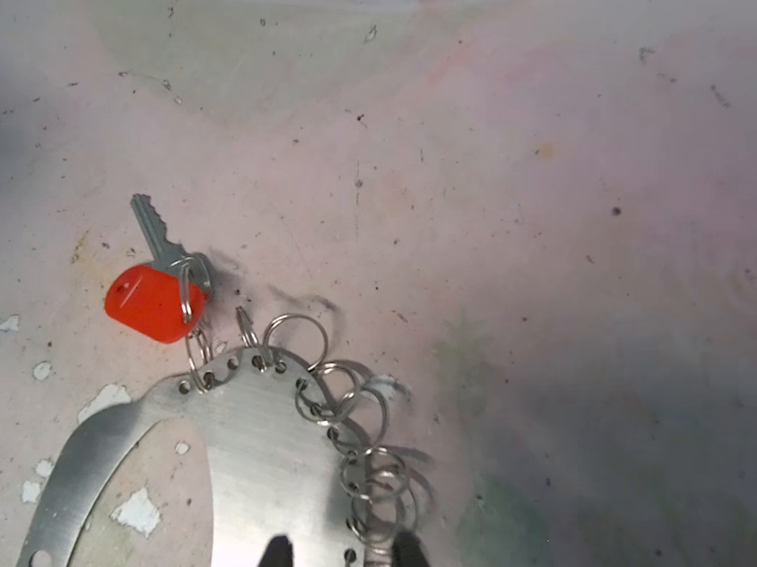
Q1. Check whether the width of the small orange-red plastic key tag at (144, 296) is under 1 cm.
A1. no

